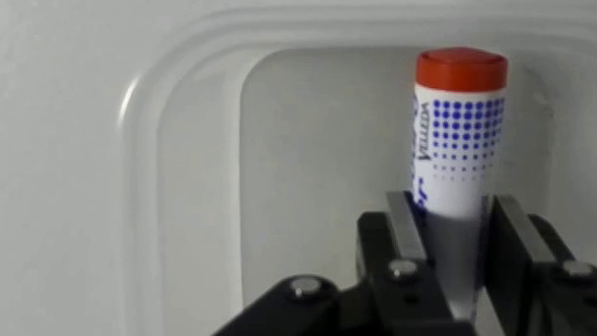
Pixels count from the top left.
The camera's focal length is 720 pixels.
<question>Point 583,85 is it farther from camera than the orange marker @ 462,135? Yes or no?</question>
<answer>Yes</answer>
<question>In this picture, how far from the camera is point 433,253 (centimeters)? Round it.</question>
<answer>Depth: 16 centimeters.</answer>
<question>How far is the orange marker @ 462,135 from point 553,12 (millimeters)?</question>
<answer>Roughly 52 millimeters.</answer>
